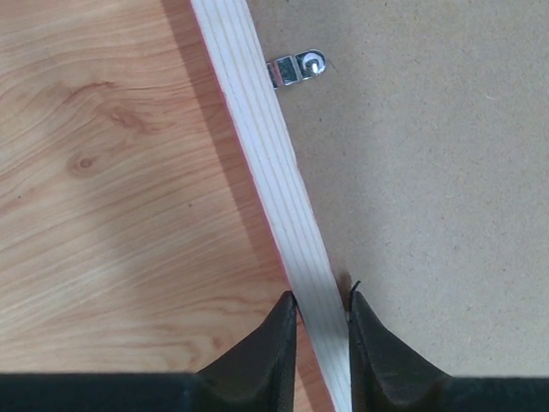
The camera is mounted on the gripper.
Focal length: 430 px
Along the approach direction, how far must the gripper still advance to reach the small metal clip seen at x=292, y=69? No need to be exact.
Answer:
About 0.04 m
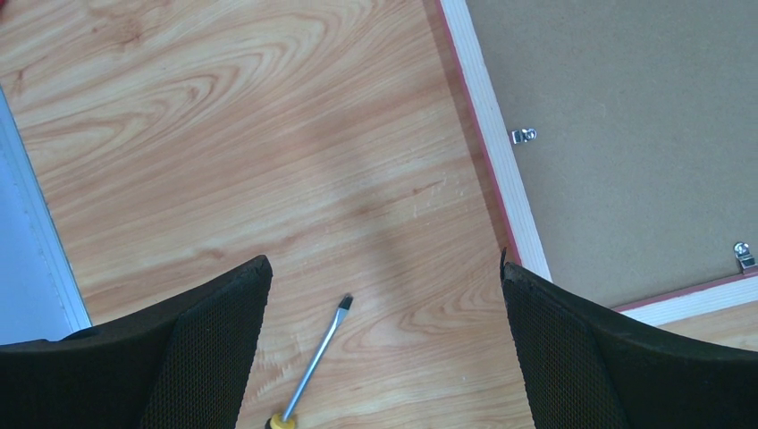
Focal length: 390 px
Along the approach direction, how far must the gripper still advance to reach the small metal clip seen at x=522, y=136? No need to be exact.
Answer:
About 0.12 m
